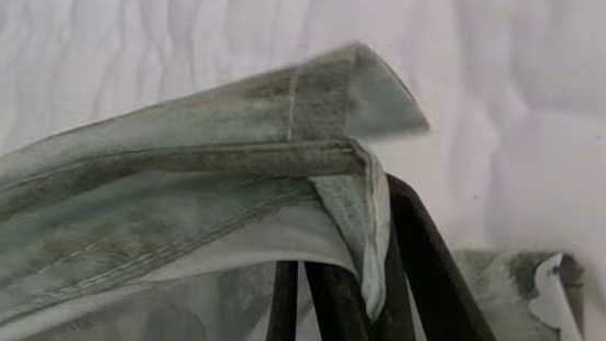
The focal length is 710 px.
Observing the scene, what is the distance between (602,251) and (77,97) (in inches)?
16.33

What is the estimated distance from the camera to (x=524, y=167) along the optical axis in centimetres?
26.3

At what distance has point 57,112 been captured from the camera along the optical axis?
0.56 metres

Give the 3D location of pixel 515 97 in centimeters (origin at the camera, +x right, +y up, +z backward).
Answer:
(7.9, 2.7, -26.8)

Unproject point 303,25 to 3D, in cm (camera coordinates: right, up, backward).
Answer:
(0.0, 7.2, -36.3)

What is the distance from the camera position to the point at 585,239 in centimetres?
24.0

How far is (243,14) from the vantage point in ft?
1.32

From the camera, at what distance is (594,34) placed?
0.810 ft

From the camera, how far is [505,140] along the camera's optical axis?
0.886 ft

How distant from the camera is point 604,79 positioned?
0.24 meters

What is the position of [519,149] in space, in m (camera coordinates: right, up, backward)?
(0.080, 0.008, -0.265)

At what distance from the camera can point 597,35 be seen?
0.24 metres

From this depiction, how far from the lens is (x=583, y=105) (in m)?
0.25
